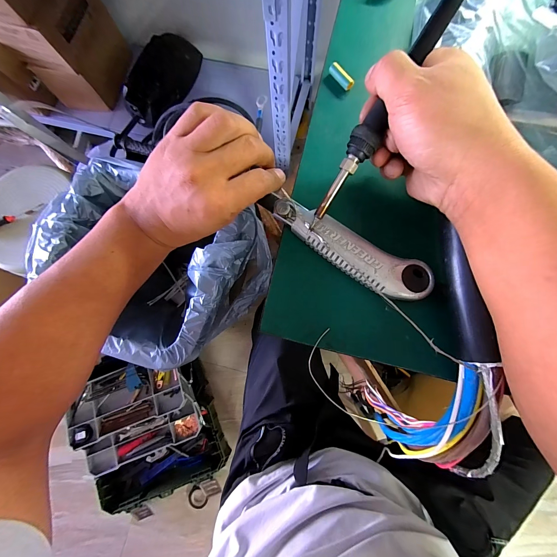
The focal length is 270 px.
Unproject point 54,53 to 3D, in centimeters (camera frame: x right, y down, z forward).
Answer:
(-69.1, -69.2, 82.0)

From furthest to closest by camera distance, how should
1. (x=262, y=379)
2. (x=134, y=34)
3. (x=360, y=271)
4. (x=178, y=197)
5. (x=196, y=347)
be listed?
(x=134, y=34) → (x=196, y=347) → (x=262, y=379) → (x=360, y=271) → (x=178, y=197)

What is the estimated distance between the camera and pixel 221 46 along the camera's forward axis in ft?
3.435

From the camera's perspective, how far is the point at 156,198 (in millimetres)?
202

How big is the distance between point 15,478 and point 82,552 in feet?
4.027

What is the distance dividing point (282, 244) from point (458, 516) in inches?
19.35

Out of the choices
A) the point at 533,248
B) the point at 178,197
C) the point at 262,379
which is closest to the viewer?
the point at 533,248

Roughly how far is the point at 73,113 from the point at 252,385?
129.0 cm

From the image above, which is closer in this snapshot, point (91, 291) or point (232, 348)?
point (91, 291)

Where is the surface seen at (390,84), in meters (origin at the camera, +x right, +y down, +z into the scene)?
(0.072, -0.125, 0.171)

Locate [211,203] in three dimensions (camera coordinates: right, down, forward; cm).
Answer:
(-4.7, -5.2, 18.5)

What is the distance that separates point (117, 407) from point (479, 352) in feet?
3.269

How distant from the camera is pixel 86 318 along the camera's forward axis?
0.199 meters

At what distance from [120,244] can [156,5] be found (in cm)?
124.6

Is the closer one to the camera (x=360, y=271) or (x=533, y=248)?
(x=533, y=248)

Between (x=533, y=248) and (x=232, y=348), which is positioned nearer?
(x=533, y=248)

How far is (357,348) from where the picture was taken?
0.232m

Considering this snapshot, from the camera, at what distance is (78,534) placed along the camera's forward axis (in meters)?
0.930

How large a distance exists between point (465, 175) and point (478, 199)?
0.67 inches

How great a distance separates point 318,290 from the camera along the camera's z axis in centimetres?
24.6

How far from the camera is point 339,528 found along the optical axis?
0.277m

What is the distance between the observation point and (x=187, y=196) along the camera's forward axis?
0.186 metres

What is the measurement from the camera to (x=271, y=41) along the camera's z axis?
1.833 ft
